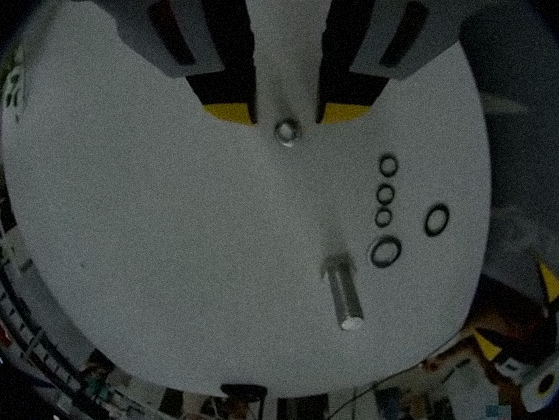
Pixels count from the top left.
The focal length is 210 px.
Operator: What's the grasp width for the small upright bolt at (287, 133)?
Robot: roughly 1.9cm
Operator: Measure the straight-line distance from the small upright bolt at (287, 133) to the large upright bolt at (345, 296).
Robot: roughly 12.6cm
